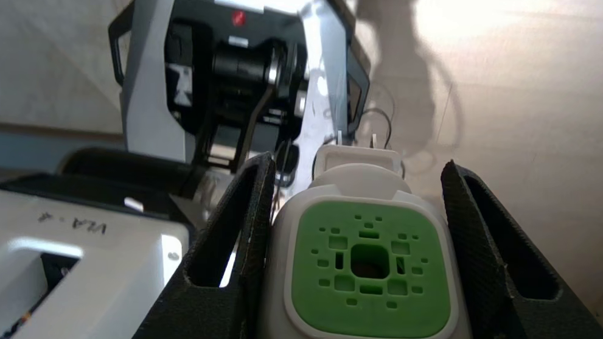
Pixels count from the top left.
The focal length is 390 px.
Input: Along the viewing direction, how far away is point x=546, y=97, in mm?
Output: approx. 1089 millimetres
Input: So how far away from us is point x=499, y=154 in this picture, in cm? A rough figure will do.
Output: approx. 122 centimetres
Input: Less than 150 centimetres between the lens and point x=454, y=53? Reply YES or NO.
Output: YES
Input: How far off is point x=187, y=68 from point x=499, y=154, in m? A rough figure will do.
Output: approx. 0.97 metres
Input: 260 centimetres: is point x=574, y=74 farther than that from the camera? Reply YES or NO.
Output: NO
